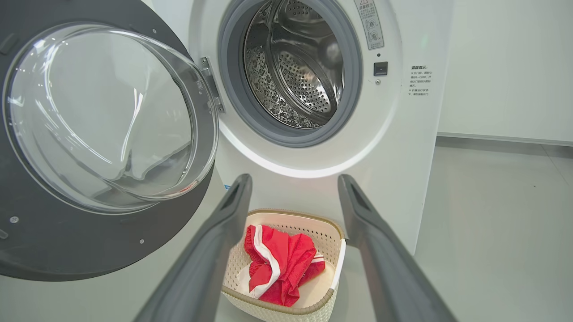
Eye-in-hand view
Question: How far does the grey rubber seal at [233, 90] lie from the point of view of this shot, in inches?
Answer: Approximately 18.7 in

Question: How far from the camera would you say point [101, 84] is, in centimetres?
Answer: Approximately 26.1 cm

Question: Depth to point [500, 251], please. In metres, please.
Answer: Approximately 0.465 m

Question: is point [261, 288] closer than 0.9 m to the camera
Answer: Yep

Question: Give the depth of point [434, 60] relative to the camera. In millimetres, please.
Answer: Approximately 283 mm

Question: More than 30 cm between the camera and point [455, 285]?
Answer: Yep

